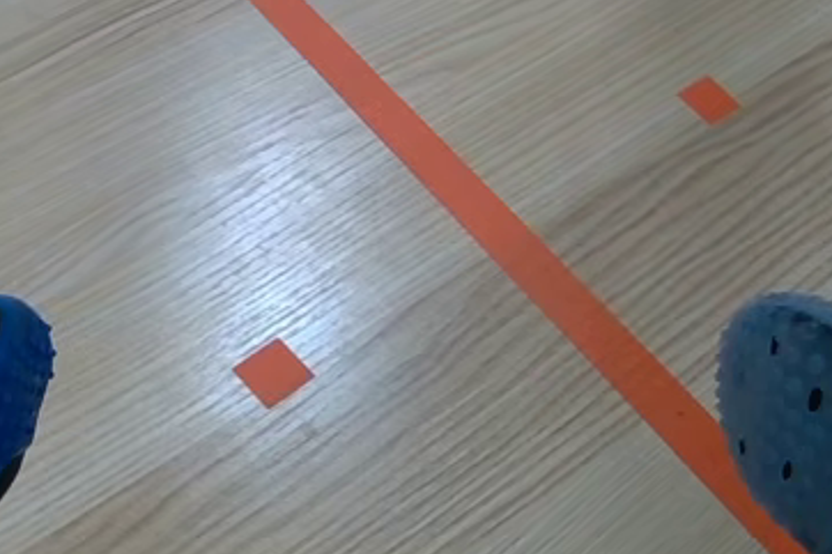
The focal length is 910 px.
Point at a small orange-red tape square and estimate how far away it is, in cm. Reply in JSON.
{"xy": [272, 371], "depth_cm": 31.2}
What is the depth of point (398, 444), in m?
0.300
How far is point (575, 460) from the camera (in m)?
0.297
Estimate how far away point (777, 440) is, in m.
0.098
